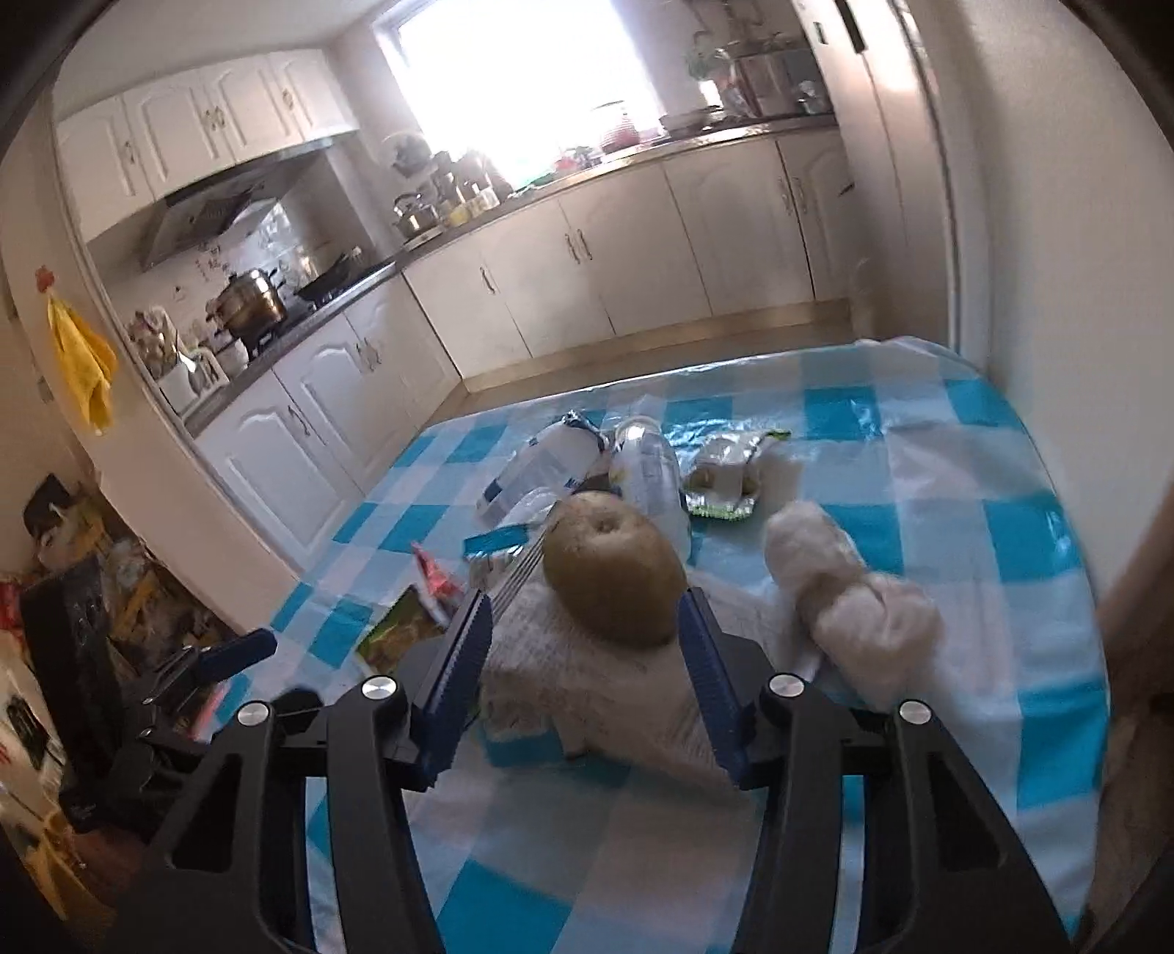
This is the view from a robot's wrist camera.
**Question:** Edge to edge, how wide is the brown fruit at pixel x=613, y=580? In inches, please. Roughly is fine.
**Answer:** around 2 in

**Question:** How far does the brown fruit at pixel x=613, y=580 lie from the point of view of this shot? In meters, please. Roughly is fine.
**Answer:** around 0.17 m

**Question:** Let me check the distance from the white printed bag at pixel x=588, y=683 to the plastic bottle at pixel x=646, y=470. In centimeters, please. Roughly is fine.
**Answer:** around 12 cm

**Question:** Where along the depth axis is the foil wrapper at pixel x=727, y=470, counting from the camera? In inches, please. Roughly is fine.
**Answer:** around 10 in

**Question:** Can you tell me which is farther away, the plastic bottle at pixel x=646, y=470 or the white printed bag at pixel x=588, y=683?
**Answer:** the plastic bottle

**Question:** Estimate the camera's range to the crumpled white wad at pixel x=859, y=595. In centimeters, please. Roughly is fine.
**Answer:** around 15 cm

